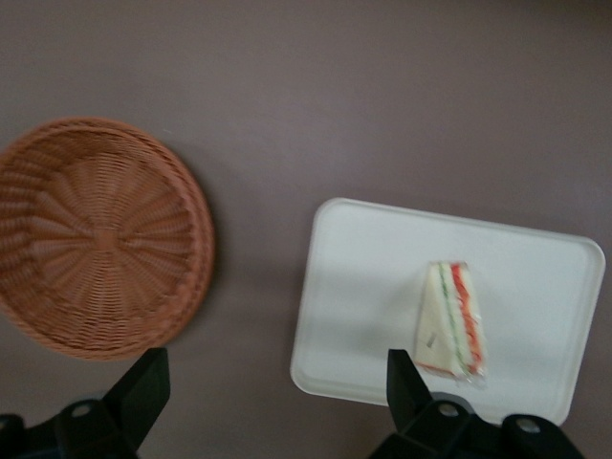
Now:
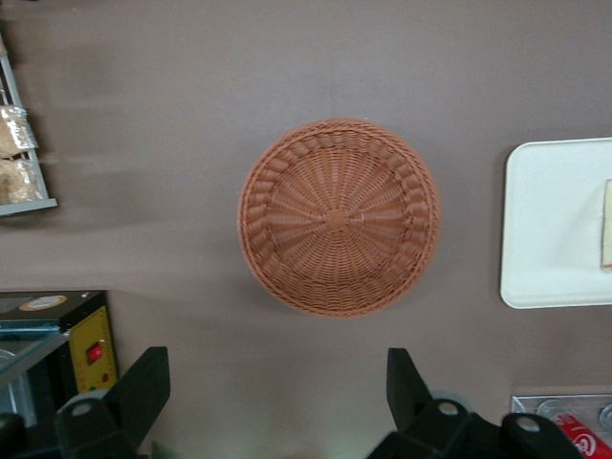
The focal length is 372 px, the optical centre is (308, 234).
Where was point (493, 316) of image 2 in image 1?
[283, 396]
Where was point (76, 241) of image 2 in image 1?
out of view
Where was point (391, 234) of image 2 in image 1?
[170, 271]
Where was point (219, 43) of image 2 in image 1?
[10, 5]
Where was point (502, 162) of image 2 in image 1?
[311, 214]
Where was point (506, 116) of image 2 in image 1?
[325, 163]
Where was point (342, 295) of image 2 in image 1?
[95, 332]
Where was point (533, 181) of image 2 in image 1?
[346, 244]
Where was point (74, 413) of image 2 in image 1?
on the gripper
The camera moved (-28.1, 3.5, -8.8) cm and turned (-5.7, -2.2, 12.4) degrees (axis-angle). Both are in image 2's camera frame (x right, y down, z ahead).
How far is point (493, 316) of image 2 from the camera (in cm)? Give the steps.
In image 1: (283, 396)
Lens distortion: small
Corrected for the turn = (283, 396) rotated by (5.7, 2.2, -12.4) degrees = (328, 354)
Parallax in x = 328 - 493 = -165 px
Pixels from centre = 328 - 308 = 20 px
Depth = (focal length · move right - pixels from centre · move ahead) / parallax = (372 · (-28.1) - 20 · (-8.8)) / (-165) = (-10453.2 - (-176)) / (-165) = -10277.2 / (-165) = 62.3 cm
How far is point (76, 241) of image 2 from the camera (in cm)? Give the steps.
In image 1: out of view, so can't triangulate
Estimated depth ≈ 61.2 cm
